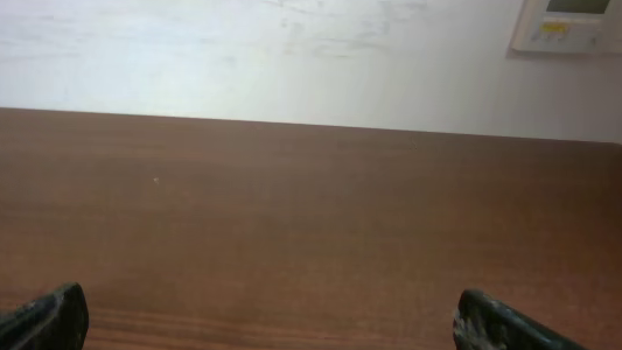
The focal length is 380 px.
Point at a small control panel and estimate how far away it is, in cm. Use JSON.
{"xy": [584, 7], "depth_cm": 51.4}
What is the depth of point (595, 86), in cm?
57.8
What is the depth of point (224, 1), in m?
0.538
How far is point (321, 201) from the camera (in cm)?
43.7
